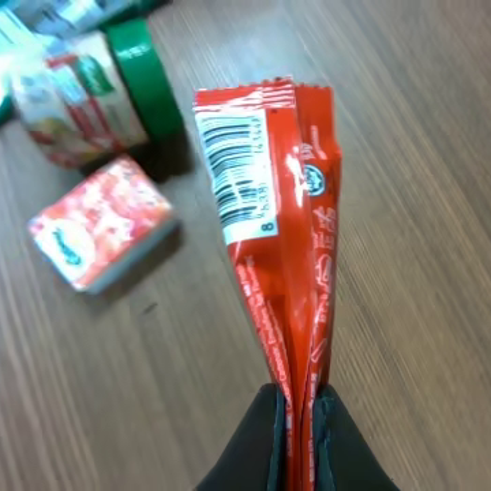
The z-distance from the camera to the white barcode label at x=232, y=134 is 10 centimeters.
